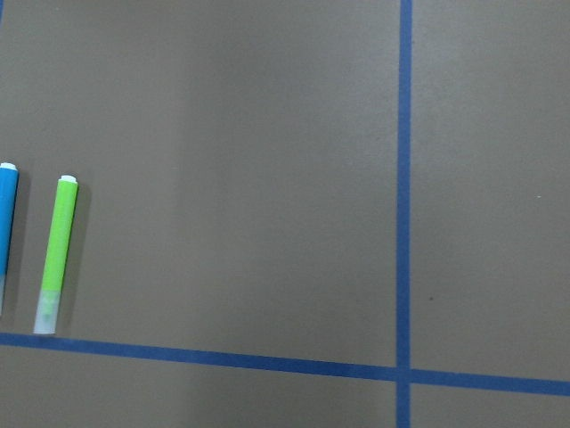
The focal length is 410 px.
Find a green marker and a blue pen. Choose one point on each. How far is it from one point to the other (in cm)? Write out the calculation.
Green marker: pixel (64, 207), depth: about 35.0 cm
Blue pen: pixel (9, 171), depth: about 36.4 cm
Difference in the image plane: about 6.5 cm
Depth difference = 36.4 - 35.0 = 1.4 cm
Distance = sqrt(difference in the image plane^2 + depth difference^2) = sqrt(6.5^2 + 1.4^2) = 6.6 cm
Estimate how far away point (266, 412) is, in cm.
31.1
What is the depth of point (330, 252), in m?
0.33
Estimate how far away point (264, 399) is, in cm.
31.3
